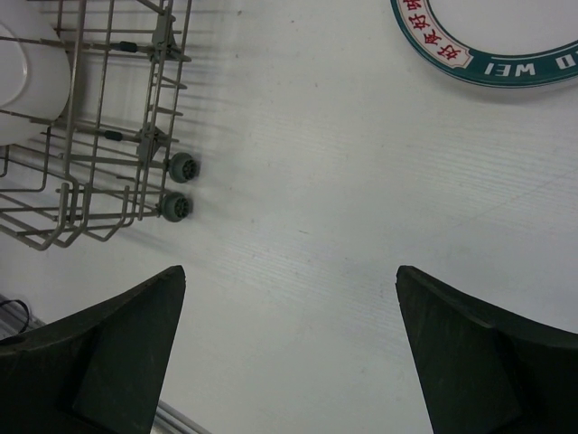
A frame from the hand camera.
How should I move, left or right, to get my gripper in line with the small wheel seen at [175, 205]?
Left.
please estimate depth for the top plate seen at [510, 44]
0.267 meters.
How far is the top plate seen at [510, 44] displaced sideways from the gripper fingers?
0.169 meters to the right.
